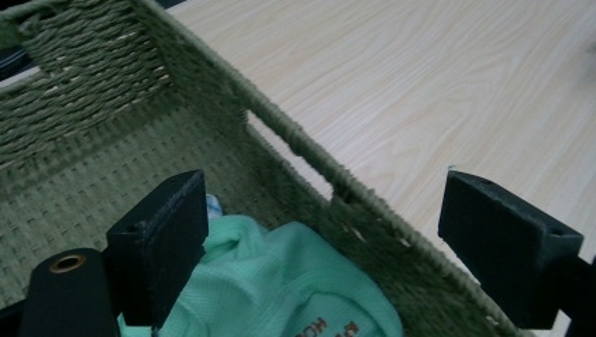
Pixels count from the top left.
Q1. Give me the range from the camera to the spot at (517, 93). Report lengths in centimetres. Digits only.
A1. 33.6

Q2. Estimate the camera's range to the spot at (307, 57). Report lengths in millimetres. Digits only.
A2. 358

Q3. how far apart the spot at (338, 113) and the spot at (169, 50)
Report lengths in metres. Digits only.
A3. 0.166

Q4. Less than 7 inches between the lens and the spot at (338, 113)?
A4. No.

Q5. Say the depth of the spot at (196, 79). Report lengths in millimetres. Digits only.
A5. 229

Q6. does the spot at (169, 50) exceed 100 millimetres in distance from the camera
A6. Yes.

